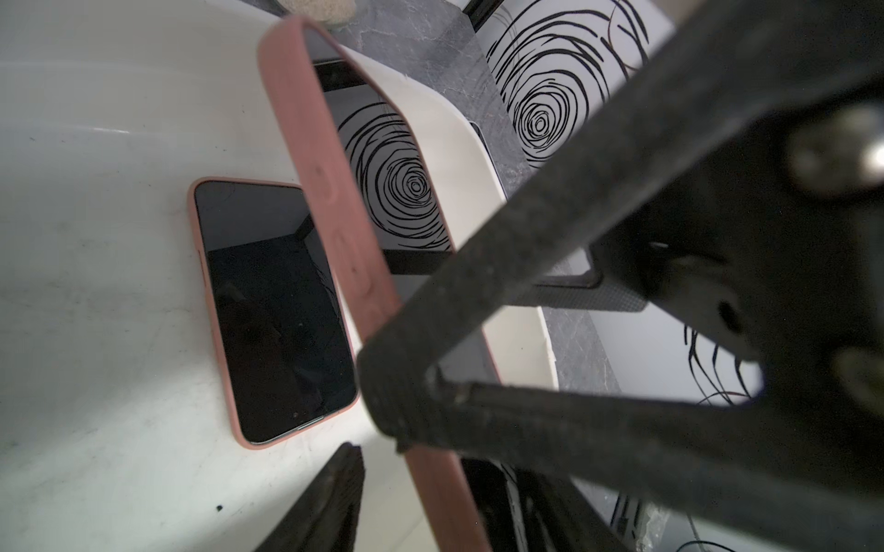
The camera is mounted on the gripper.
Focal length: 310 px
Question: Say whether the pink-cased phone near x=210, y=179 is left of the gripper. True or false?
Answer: true

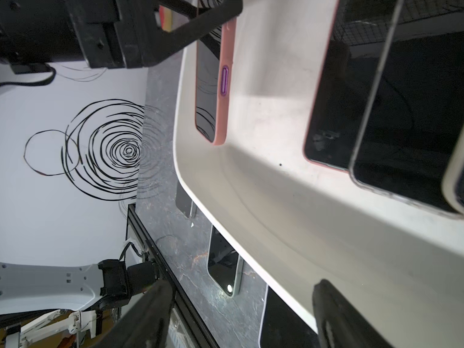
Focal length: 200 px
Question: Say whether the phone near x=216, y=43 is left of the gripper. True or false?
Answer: true

